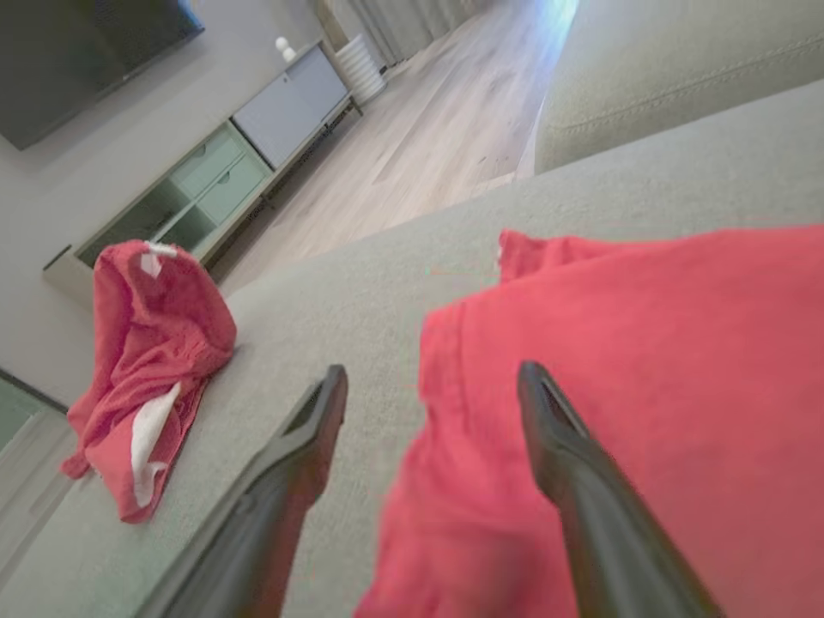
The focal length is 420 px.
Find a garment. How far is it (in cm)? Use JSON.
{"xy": [163, 323], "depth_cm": 33.4}
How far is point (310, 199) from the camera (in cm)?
210.8
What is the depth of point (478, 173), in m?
1.256
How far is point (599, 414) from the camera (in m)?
0.115
